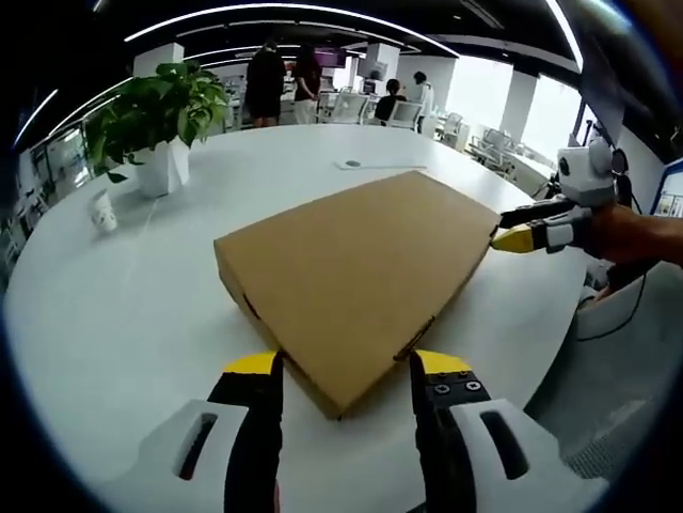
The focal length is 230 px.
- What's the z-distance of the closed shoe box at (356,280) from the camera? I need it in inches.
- 5.7 in
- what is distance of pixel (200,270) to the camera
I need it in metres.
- 0.245 m
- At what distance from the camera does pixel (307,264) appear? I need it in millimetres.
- 148 mm
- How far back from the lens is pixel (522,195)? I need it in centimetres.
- 66.7 cm
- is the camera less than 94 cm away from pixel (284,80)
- No
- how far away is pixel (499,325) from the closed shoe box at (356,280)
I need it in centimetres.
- 22.5 cm
